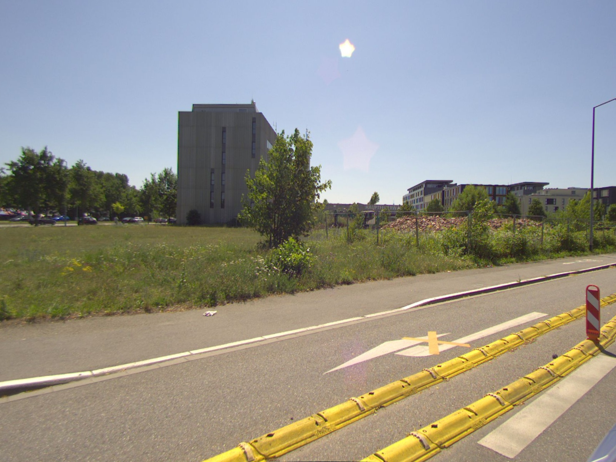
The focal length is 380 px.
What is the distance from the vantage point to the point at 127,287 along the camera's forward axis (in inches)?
292

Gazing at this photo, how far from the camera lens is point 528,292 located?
8.76 meters

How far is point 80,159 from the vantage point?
6277cm

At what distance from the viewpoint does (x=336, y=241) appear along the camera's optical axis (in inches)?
908

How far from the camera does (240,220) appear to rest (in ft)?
53.4

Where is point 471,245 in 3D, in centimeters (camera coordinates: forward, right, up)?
(1408, 614, -53)

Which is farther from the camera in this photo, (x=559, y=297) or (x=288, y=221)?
(x=288, y=221)

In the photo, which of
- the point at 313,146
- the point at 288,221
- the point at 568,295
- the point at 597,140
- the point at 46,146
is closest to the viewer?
the point at 568,295

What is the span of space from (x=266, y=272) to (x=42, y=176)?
57.0 metres

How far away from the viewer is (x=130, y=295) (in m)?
6.67

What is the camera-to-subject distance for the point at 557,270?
12.4 metres

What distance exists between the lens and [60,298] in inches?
259

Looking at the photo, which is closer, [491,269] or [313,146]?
[491,269]

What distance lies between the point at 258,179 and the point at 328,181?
2.97m

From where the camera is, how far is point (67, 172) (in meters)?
56.4

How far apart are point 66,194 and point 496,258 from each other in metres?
60.6

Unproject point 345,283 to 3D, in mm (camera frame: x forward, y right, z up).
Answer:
(9184, 920, -1207)

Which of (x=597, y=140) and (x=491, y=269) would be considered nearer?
(x=491, y=269)

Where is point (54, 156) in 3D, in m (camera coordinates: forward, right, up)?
(54.21, -34.74, 9.85)

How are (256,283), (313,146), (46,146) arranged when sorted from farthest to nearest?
1. (46,146)
2. (313,146)
3. (256,283)

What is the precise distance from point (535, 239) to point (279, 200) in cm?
1241

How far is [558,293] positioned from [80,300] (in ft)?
31.7

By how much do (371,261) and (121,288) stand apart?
22.0ft
